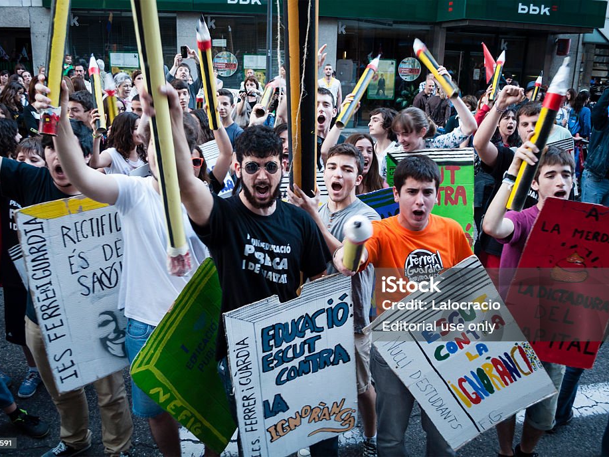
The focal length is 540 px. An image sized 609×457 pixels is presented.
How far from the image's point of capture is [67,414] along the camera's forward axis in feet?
9.60

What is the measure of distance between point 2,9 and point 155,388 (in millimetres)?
16060

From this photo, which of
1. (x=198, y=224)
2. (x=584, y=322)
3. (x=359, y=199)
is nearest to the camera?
(x=198, y=224)

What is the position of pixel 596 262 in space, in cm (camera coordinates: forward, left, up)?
(266, -145, -17)

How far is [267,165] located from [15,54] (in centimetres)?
1667

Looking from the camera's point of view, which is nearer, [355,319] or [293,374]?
[293,374]

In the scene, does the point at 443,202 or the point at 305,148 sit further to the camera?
the point at 443,202

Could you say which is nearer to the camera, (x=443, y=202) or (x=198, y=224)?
(x=198, y=224)

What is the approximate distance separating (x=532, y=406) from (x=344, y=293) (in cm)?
129

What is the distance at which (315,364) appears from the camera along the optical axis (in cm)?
242

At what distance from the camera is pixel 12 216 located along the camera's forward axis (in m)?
3.33

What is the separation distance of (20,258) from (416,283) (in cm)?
221

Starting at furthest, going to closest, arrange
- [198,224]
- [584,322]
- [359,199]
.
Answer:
[359,199] > [584,322] > [198,224]

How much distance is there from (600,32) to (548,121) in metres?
19.6

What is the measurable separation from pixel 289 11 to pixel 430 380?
66.6 inches

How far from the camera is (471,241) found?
3925mm

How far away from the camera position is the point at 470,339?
8.09 ft

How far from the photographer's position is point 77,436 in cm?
300

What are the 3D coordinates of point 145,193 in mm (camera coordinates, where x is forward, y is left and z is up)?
(2574, 761, 167)

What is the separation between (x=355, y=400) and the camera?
2496 mm

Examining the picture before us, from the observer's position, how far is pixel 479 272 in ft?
7.98

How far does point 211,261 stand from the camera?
7.99 feet

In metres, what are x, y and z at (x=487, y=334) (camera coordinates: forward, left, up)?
(2.48, -0.84, -0.49)
